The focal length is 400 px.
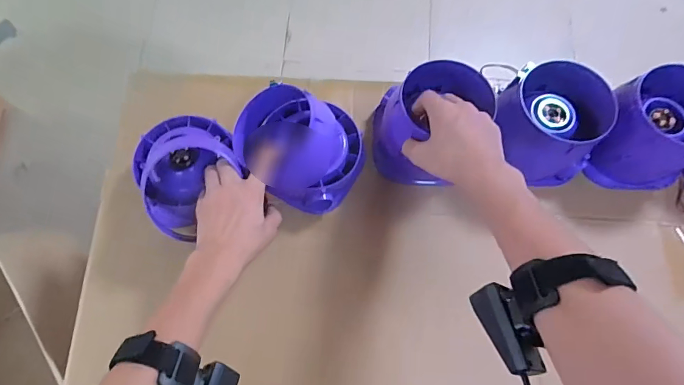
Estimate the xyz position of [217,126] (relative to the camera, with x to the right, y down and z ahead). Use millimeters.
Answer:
(-163, -84, 510)

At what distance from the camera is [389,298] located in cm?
51.3

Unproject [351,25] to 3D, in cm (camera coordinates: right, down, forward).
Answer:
(2.0, -54.4, 137.6)

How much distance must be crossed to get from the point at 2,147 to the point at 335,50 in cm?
105.9

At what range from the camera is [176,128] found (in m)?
0.501

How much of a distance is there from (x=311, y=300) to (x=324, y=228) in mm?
93

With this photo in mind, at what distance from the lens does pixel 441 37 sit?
1437 millimetres

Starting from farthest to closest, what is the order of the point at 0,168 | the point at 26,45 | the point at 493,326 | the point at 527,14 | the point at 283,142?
the point at 527,14, the point at 26,45, the point at 0,168, the point at 283,142, the point at 493,326

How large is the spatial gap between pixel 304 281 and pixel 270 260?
5.1cm

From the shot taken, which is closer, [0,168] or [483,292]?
[483,292]

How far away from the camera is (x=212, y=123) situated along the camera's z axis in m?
0.511

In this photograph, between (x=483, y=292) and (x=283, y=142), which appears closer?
(x=483, y=292)

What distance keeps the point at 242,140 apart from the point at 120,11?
147.3cm

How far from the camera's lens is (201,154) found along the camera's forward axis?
18.34 inches

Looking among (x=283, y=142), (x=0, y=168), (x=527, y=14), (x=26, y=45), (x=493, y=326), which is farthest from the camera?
(x=527, y=14)

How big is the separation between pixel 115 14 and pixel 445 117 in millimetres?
1614

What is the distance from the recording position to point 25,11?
134.6cm

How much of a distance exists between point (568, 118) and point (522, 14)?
48.31 inches

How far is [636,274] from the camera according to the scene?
57.4 cm

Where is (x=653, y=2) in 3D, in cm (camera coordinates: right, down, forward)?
(107.1, -65.8, 162.1)

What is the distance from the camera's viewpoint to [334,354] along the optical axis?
490 millimetres

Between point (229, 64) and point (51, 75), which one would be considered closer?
point (229, 64)

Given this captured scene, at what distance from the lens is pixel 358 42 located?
1.325 metres
